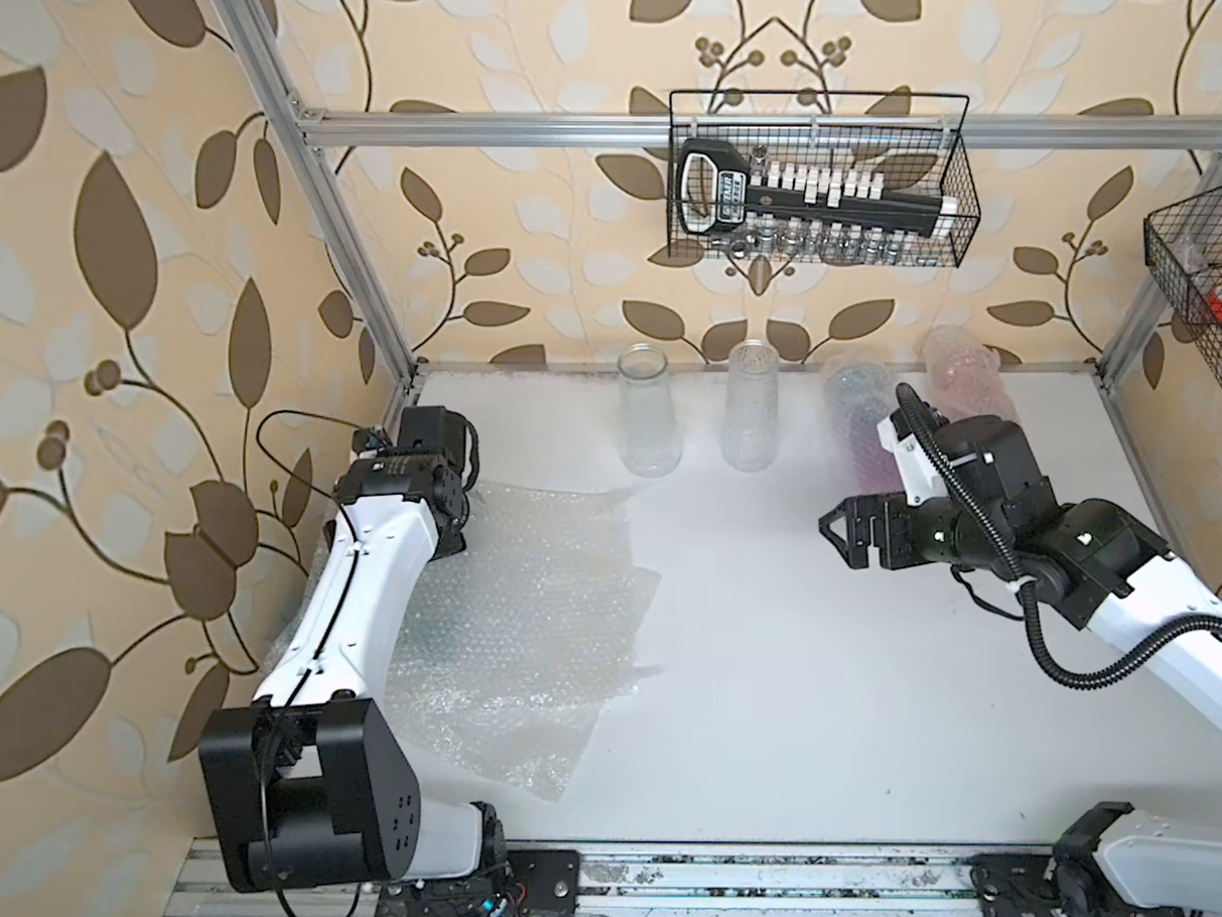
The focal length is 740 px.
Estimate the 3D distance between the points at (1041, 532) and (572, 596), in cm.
60.6
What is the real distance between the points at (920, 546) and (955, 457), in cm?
11.7
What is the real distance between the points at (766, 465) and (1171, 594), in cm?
65.6
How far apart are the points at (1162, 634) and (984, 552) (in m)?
0.144
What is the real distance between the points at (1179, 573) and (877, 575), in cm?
50.9
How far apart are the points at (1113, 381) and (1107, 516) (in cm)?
84.6
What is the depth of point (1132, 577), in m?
0.493
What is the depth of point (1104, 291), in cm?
114.6
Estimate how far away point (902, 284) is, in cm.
113.9
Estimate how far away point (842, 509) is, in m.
0.682
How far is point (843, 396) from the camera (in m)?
1.083
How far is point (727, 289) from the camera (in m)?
1.146
